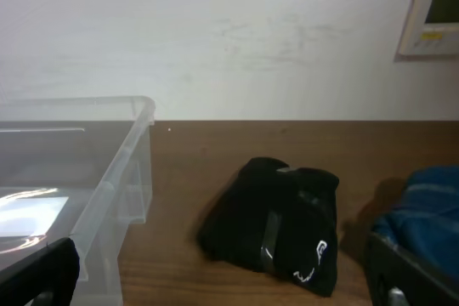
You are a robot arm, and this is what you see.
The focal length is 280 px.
- In this wrist-cam shot, is the blue garment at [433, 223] on the left or the right side of the fingers? Reply in plain English.
- Looks like right.
- What forward distance along the tool axis separates the fingertips from the blue garment, in metres? Reply in plain English.
- Around 0.141 meters forward.
- How big is the sideways gap from the hand to the container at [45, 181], and which way, in metres? Reply in plain English.
- Something like 0.242 meters to the left.
- I'm aiming for the black fabric at [292, 192]: left or right from here? Reply in plain English.
- Right, I think.
- Give the along-axis distance from the fingertip plane to the black fabric at [292, 192]. I need it in metres. Reply in plain English.
- Close to 0.191 meters.
